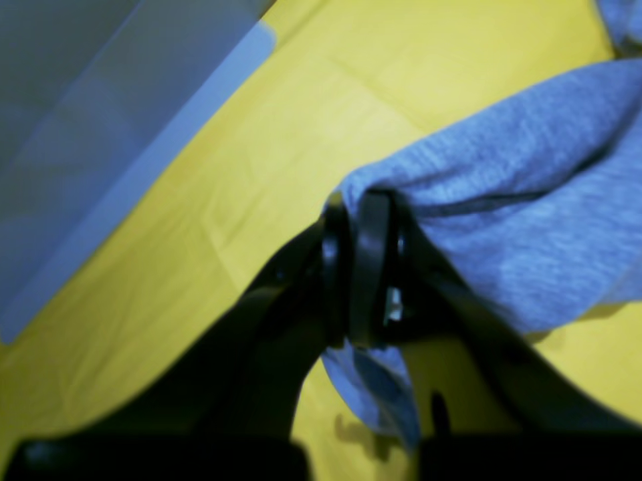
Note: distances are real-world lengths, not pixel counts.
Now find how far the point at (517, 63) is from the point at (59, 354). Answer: Around 55.8 cm.
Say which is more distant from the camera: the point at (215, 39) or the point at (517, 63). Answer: My answer is the point at (215, 39).
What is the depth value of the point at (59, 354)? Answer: 45.3 cm from the camera.
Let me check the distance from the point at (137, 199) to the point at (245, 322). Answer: I'd say 42.9 cm.
